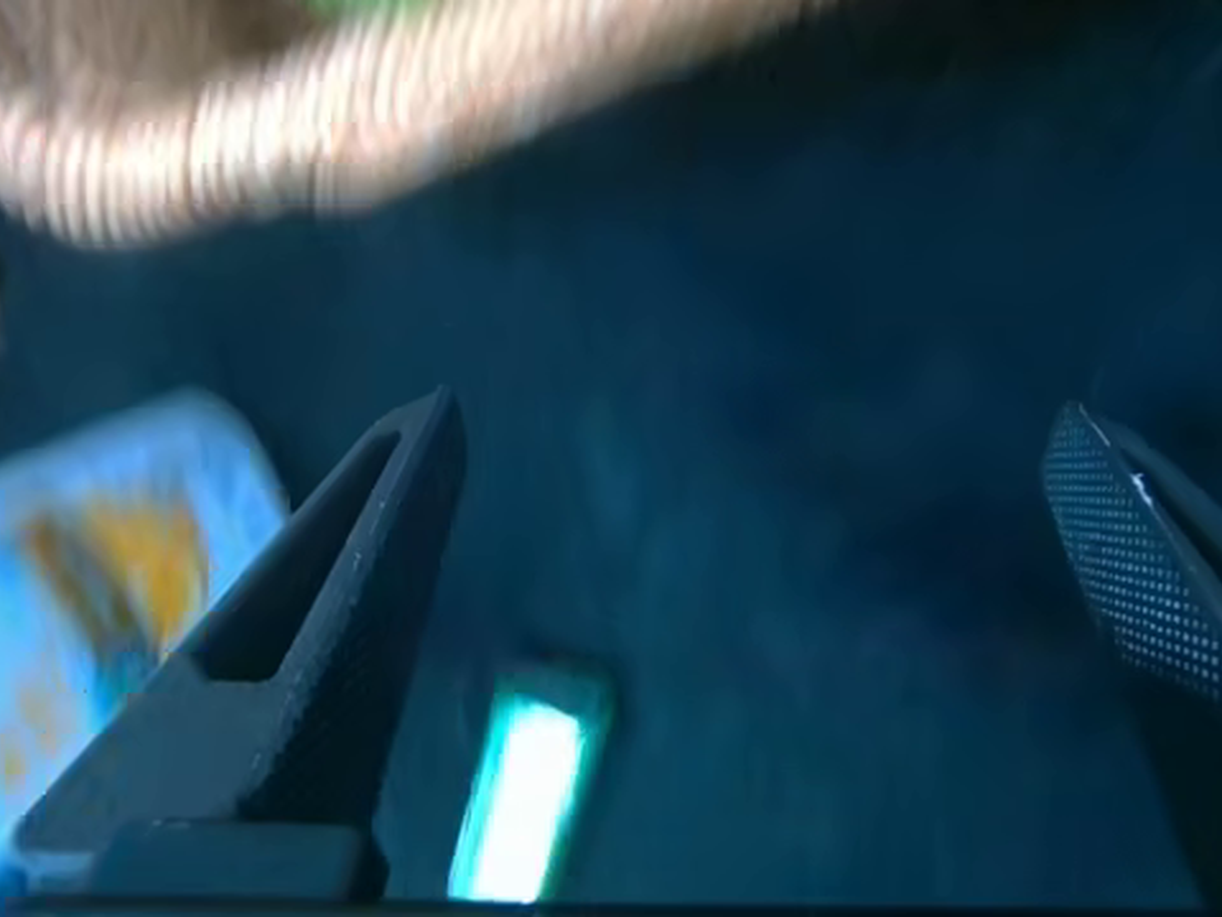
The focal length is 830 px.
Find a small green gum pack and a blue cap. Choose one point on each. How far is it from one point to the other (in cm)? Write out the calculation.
Small green gum pack: pixel (520, 796), depth ≈ 22.2 cm
Blue cap: pixel (49, 612), depth ≈ 15.2 cm
Difference across the image ≈ 9.6 cm
Depth difference = 22.2 - 15.2 = 7.0 cm
Total distance = √(difference across the image² + depth difference²) = √(9.6² + 7.0²) = 11.9 cm
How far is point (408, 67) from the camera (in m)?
0.11
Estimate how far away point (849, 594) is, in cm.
20.6
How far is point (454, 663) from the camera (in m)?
0.23
